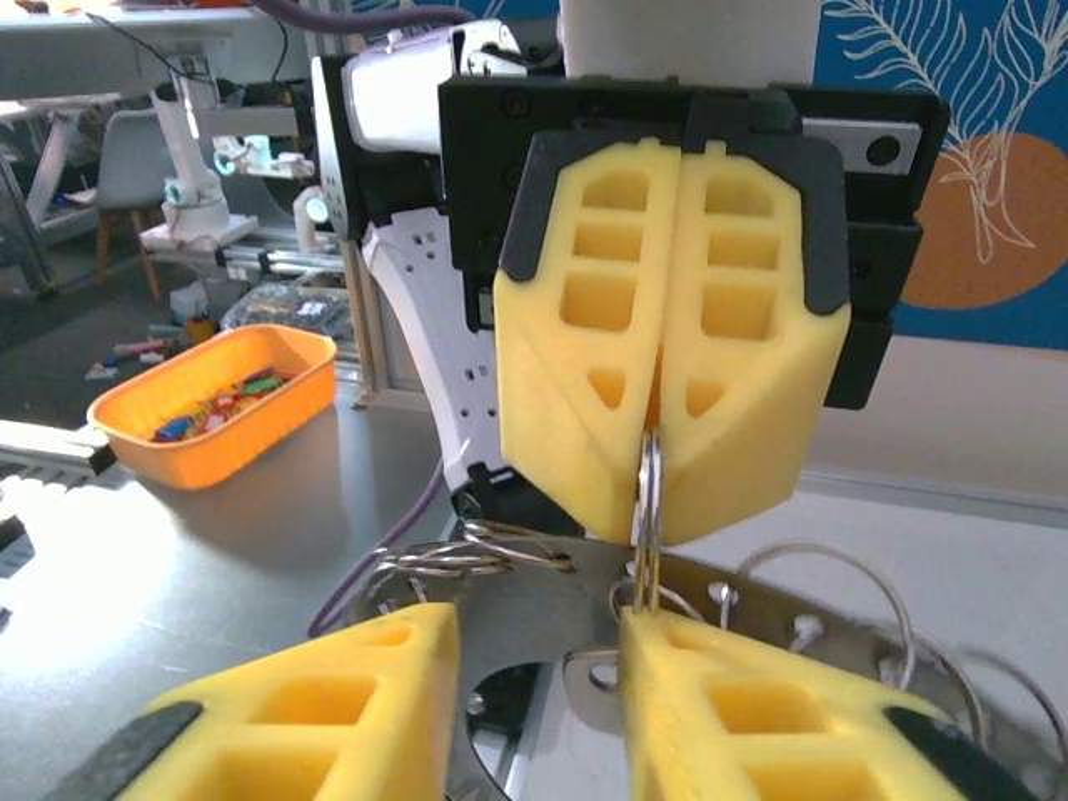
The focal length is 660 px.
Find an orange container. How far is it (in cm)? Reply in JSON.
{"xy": [127, 413], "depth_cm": 69.2}
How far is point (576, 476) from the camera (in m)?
0.089
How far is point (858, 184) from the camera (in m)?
0.134
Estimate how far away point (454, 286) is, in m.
0.455
